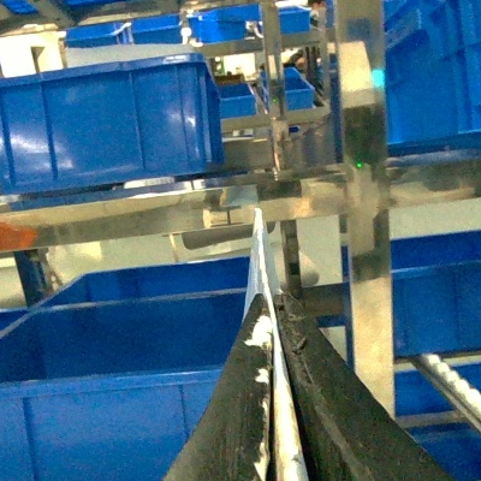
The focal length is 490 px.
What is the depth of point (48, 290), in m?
1.20
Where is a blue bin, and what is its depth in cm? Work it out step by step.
Pixel: (94, 125)
Endpoints: (92, 65), (106, 183)
Apparent span = sqrt((106 - 92)^2 + (183 - 65)^2) = 119 px
True span: about 17.0 cm
Depth = focal length * true span / apparent span = 490 * 17.0 / 119 = 70.0 cm
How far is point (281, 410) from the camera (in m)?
0.08
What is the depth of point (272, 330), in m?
0.09
